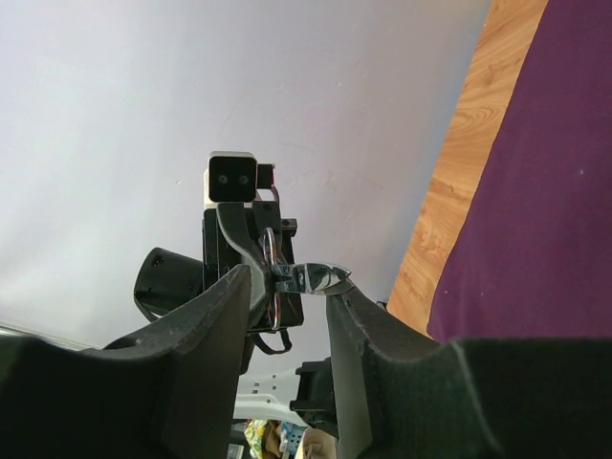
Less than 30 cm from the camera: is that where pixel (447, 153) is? No
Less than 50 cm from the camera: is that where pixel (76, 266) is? No
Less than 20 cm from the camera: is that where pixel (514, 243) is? No
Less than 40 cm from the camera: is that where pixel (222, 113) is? No
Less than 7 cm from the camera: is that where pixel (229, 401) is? No
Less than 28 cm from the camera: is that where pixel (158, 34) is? No
